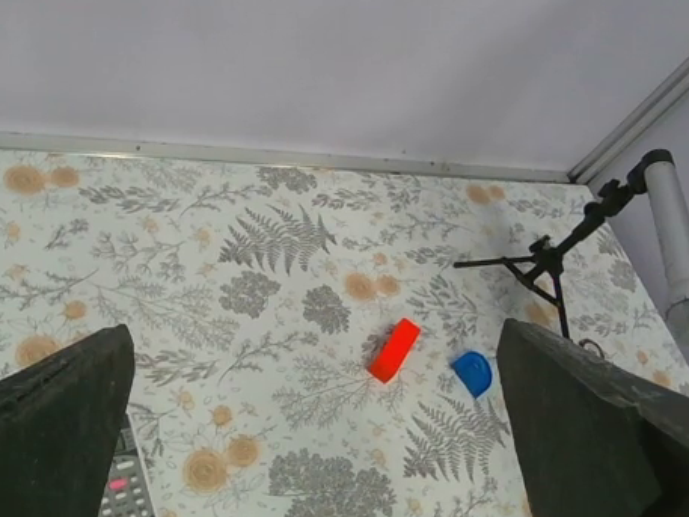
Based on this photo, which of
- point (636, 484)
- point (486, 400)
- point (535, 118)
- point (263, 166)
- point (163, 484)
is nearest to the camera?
point (636, 484)

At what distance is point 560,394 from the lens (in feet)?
0.374

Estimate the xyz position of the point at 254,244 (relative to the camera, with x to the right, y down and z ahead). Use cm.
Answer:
(-10.5, -1.6, 74.7)

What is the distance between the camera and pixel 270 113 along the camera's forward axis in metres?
0.796

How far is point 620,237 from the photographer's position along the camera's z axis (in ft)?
3.519

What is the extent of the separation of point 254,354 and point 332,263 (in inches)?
6.55

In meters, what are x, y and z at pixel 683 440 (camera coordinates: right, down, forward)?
(0.041, 0.022, 0.080)

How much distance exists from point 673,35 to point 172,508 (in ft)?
2.833

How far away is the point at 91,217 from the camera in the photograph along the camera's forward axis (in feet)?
2.223

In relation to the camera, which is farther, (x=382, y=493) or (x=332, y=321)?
(x=332, y=321)

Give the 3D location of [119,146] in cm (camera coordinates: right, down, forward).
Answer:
(-26.2, -13.0, 74.7)

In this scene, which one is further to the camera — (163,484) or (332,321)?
(332,321)

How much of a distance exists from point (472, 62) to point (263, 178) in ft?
0.998

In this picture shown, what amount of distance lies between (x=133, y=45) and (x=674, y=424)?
0.666m

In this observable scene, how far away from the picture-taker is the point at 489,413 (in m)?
0.751

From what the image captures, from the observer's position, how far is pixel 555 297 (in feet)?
2.855

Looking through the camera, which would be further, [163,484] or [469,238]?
[469,238]

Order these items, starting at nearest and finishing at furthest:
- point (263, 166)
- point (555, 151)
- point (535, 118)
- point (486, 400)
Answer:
point (486, 400)
point (263, 166)
point (535, 118)
point (555, 151)

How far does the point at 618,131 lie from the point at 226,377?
2.506 ft

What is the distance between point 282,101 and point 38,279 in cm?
34.9

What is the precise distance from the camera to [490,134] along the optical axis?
38.34 inches

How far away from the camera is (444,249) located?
34.45 inches

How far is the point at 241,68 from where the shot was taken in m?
0.719
